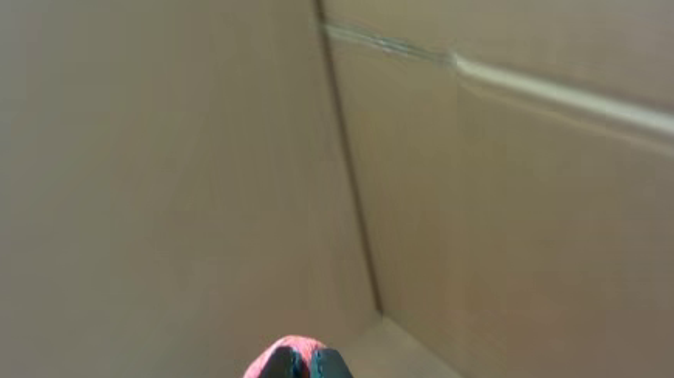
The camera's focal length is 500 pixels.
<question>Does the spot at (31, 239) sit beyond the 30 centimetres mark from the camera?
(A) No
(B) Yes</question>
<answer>B</answer>
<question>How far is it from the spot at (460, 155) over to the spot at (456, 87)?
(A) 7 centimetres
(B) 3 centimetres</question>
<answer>A</answer>
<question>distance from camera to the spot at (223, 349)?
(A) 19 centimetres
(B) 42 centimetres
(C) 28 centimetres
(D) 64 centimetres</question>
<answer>D</answer>
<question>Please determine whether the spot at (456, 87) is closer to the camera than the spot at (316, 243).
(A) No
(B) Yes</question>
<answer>B</answer>
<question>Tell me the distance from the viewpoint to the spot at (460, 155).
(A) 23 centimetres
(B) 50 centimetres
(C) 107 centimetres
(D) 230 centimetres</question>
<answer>B</answer>
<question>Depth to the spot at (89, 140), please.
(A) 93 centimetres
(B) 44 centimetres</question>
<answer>B</answer>
